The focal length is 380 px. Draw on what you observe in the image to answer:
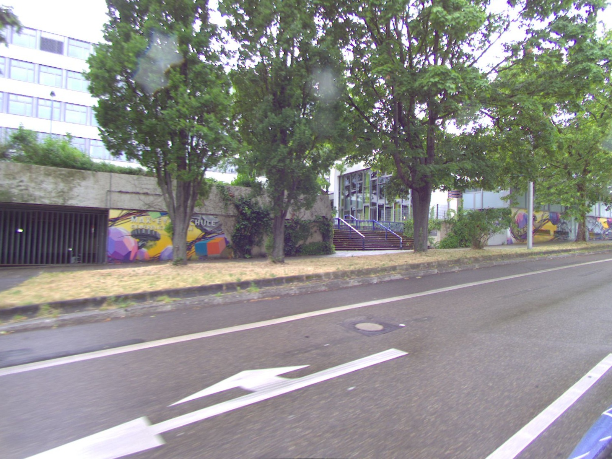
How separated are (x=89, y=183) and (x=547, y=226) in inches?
1452

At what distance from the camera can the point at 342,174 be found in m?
50.6

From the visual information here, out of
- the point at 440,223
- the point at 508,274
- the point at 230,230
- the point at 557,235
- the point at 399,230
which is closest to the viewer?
the point at 508,274

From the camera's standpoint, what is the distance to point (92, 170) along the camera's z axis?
16.6m

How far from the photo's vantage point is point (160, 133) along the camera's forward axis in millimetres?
11155

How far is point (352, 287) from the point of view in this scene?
9.58 metres

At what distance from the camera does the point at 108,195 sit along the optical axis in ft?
54.8

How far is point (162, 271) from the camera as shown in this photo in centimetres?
1108

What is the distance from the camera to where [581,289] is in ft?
30.8

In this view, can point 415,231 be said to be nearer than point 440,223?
Yes

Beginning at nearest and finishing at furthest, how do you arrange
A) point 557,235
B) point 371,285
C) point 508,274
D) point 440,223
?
point 371,285 → point 508,274 → point 440,223 → point 557,235

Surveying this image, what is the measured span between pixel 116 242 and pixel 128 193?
218 centimetres

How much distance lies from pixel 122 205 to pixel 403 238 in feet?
62.2

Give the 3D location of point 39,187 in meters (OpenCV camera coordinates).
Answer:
(-10.75, -1.64, 15.44)

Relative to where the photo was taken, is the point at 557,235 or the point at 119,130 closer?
the point at 119,130

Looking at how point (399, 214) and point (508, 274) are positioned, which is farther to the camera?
point (399, 214)

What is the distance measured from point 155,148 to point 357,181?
3731 cm

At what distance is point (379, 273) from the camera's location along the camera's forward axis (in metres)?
11.2

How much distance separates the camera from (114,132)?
36.8 feet

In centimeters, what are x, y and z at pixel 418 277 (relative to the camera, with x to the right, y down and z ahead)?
(339, 139, 1139)

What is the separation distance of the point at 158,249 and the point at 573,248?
74.6 ft

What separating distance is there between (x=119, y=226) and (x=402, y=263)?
12.3 m

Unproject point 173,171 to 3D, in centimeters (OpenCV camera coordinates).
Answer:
(-388, -164, 1120)
